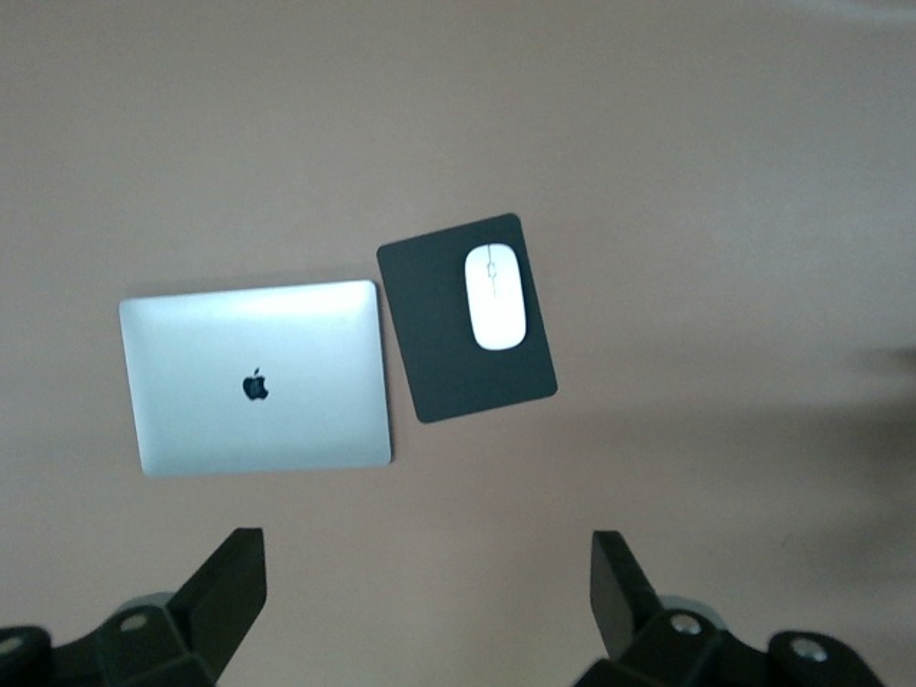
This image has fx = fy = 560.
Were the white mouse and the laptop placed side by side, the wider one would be the laptop.
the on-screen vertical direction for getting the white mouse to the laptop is down
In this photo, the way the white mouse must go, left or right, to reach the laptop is left.
